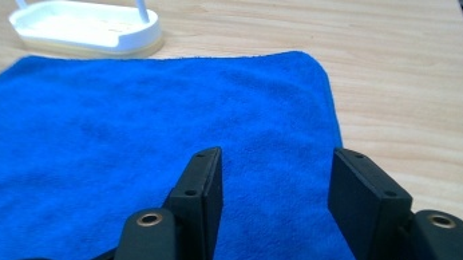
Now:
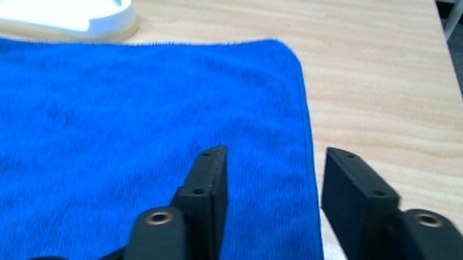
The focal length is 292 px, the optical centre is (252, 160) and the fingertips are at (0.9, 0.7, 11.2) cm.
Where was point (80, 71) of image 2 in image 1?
[110, 87]
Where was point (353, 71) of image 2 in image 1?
[382, 82]
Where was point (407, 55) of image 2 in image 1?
[436, 64]
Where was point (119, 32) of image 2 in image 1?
[146, 48]
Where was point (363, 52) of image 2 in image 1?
[390, 62]
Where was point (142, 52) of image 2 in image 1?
[169, 67]
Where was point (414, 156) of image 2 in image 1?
[451, 169]
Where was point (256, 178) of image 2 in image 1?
[289, 193]
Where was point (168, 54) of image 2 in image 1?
[194, 68]
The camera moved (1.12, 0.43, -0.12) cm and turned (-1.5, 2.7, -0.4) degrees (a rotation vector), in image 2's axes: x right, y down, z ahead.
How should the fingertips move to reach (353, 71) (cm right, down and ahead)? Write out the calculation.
In image 1: (382, 82)
Lens distortion: small
With the camera's turn undone = (382, 82) rotated by (1.5, -2.7, 0.4) degrees = (367, 76)
Disparity in x = 367 - 353 = 14 px
Pixels from centre = 367 - 252 = 115 px
Depth = (focal length * move right - pixels from centre * move ahead) / disparity = (292 * 1.12 - 115 * (-0.12)) / 14 = (327.04 - (-13.8)) / 14 = 340.84 / 14 = 24.3 cm
Right of the camera = (x - centre x) * depth / focal length = (353 - 252) * 24.3 / 292 = 8.4 cm
Down from the camera = (y - centre y) * depth / focal length = (71 - 160) * 24.3 / 292 = -7.4 cm
From the fingertips = (right, down, depth) - fingertips = (8.4, -7.4, 24.3) - (0.9, 0.7, 11.2) = (7.5, -8.1, 13.1) cm
Is that point where the fingertips would close? no
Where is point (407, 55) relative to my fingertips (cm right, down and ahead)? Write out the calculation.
In image 1: (436, 64)
Lens distortion: small, but there's too little parallax to triangulate reliably
Estimated depth ~ 26.8 cm
Right of the camera ~ 14.4 cm
Down from the camera ~ -9.7 cm
From the fingertips = (right, down, depth) - fingertips = (14.4, -9.7, 26.8) - (0.9, 0.7, 11.2) = (13.5, -10.4, 15.6) cm
Is that point where the fingertips would close? no
